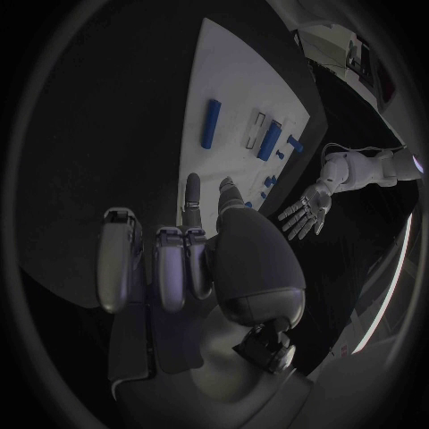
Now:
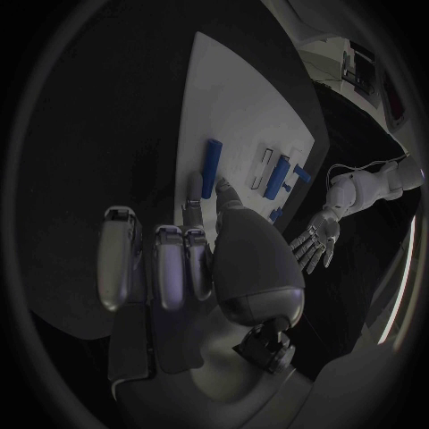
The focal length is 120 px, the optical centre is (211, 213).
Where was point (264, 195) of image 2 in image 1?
[257, 155]
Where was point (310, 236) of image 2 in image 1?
[303, 206]
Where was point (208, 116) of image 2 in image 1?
[210, 81]
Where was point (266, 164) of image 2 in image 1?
[260, 126]
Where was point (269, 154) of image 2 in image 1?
[262, 117]
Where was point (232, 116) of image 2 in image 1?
[230, 83]
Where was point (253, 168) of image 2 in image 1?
[248, 130]
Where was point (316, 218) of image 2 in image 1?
[309, 190]
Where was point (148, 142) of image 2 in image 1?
[163, 98]
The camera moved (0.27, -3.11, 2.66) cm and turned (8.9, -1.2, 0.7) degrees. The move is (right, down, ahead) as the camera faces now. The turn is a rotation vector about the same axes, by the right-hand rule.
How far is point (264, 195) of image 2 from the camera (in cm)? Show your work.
In image 1: (257, 155)
Lens distortion: too large to triangulate
Depth by eye ≈ 19.6 cm
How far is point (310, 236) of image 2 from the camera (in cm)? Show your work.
In image 1: (303, 206)
Lens distortion: too large to triangulate
Depth by eye ≈ 29.1 cm
